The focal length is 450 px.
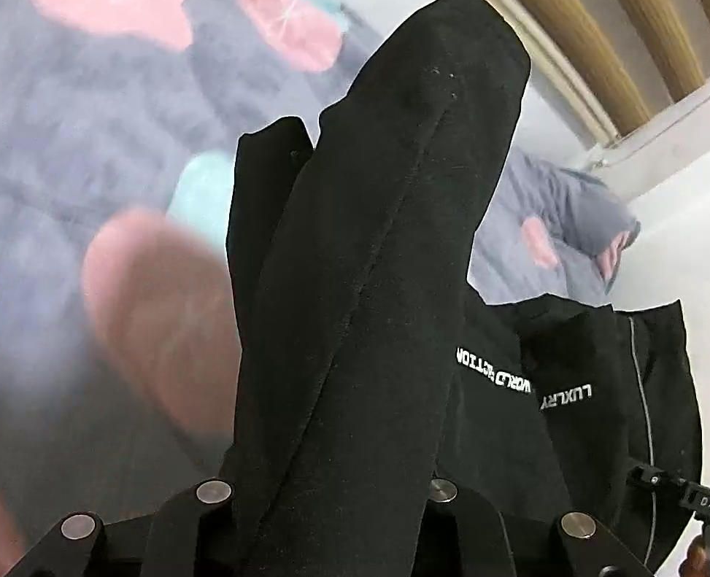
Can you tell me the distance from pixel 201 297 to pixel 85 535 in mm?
293

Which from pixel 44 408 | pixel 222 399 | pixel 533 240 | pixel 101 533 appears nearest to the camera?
pixel 101 533

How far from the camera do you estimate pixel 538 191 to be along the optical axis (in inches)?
36.72

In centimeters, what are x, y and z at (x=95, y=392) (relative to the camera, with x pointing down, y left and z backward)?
(6.7, 16.5, -25.1)

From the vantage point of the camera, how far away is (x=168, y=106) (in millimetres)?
393

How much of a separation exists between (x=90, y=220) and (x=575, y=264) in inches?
37.49

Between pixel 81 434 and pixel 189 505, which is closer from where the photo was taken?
pixel 189 505

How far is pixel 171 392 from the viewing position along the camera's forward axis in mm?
290

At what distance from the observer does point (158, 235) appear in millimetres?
338

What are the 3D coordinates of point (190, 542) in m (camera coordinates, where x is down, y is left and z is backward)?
(0.042, 0.026, -0.062)

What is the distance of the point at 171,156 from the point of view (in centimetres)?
37.5

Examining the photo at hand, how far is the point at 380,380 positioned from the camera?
0.077 m

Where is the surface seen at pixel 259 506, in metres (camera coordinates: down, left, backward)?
(0.036, 0.015, -0.067)

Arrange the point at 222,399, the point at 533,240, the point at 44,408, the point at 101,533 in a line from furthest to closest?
the point at 533,240 → the point at 222,399 → the point at 44,408 → the point at 101,533

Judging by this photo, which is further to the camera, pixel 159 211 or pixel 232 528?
pixel 159 211

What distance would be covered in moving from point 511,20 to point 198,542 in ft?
3.044

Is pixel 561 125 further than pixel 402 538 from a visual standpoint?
Yes

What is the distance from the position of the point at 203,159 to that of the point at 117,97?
0.106 metres

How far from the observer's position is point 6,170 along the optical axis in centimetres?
25.6

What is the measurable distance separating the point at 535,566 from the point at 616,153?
1.192 meters

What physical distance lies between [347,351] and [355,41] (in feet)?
2.443

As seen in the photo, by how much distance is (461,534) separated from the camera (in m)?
0.066

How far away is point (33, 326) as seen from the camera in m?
0.237
